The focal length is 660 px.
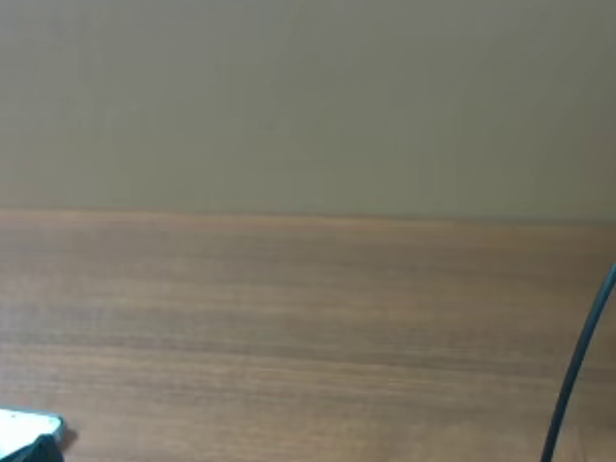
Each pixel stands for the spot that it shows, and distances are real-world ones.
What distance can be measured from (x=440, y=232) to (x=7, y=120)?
44.0cm

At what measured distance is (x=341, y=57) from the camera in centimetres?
58.9

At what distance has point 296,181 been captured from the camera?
0.650 meters

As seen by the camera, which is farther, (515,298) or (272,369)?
(515,298)

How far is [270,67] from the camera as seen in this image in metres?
0.606

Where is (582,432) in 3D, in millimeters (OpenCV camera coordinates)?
(154, 113, 352)

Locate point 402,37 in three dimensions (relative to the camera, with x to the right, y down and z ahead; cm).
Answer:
(8.4, -16.9, 57.0)

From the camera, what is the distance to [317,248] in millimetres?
591

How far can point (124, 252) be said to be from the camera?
0.610 m

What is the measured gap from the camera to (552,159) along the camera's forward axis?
1.928 feet

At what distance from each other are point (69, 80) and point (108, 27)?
68 mm

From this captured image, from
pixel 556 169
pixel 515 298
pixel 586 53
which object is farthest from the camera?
pixel 556 169

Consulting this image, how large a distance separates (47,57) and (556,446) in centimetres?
56.0

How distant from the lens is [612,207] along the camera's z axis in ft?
1.952

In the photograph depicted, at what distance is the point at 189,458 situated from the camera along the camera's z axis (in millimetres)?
364

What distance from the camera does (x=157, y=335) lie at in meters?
0.481

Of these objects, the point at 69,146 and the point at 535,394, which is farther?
the point at 69,146

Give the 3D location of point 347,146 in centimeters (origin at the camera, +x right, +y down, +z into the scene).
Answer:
(4.0, -7.9, 62.4)

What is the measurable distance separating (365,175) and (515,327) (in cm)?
23.6

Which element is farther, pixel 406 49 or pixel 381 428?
pixel 406 49

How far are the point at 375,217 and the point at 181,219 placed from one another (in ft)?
0.632

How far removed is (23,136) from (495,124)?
464 millimetres

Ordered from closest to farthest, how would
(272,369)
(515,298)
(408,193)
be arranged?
(272,369), (515,298), (408,193)
